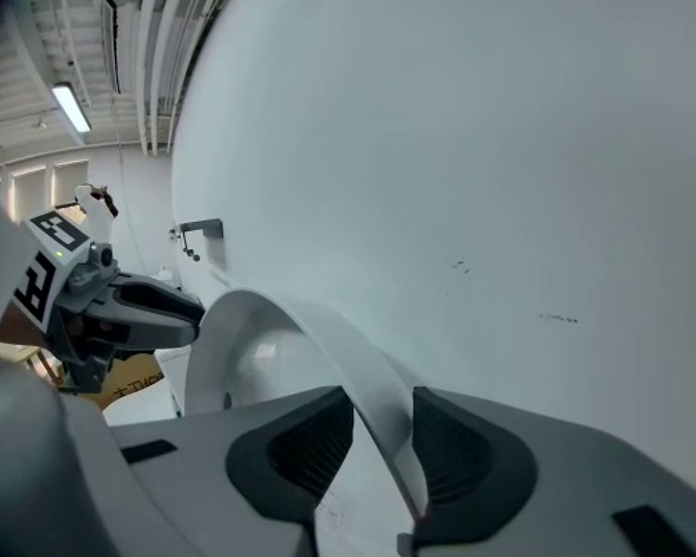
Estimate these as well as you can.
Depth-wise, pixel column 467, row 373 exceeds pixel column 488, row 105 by 0.04 m.
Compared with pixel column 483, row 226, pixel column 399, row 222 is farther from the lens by 0.04 m.
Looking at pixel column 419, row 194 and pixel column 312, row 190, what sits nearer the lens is pixel column 419, row 194.
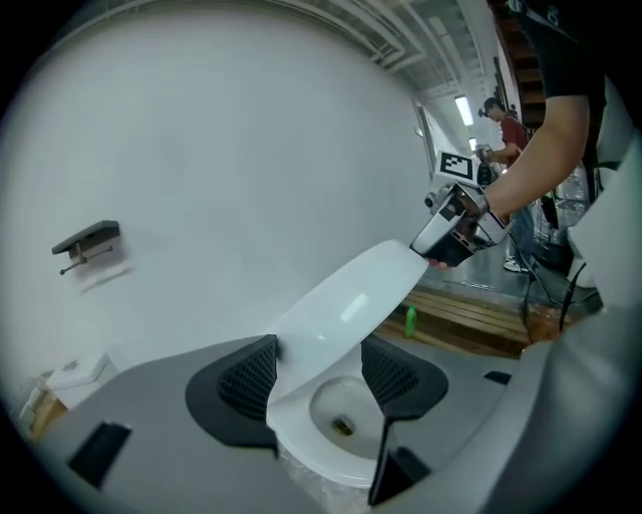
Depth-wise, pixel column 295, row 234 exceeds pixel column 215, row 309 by 0.15 m.
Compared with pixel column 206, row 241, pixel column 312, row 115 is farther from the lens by 0.15 m.
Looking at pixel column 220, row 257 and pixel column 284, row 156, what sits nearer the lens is pixel column 220, row 257.
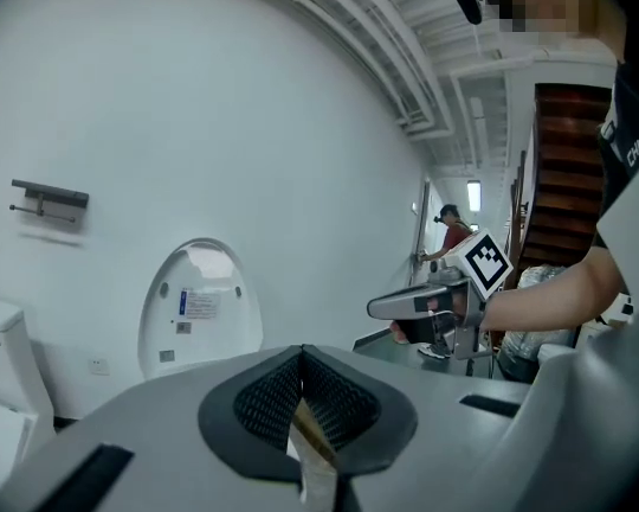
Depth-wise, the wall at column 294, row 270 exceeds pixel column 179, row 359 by 0.46 m.
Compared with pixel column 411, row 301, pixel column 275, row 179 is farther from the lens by 0.55 m.
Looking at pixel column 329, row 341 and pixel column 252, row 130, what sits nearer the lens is pixel column 252, row 130.
